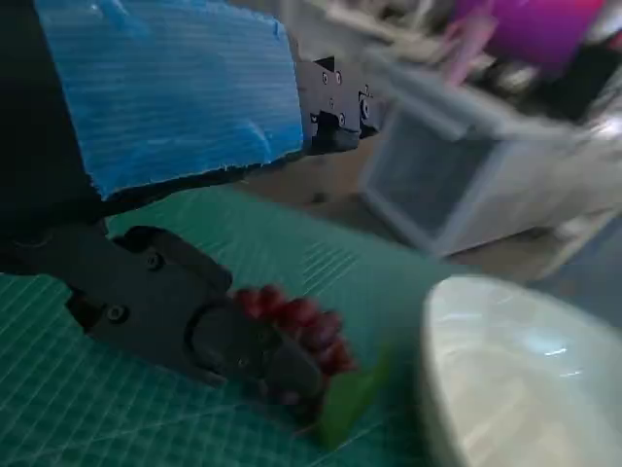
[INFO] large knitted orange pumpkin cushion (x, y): Not in the image
[INFO] camera distance difference the spot at pixel x=592, y=431 vs the grapes at x=296, y=322: 8 cm
[INFO] the spot at pixel x=29, y=335–the spot at pixel x=389, y=252 distance: 34 cm
[INFO] the spot at pixel x=356, y=310 depth (from camera): 34 cm
[INFO] pixel of the plate: x=525, y=380
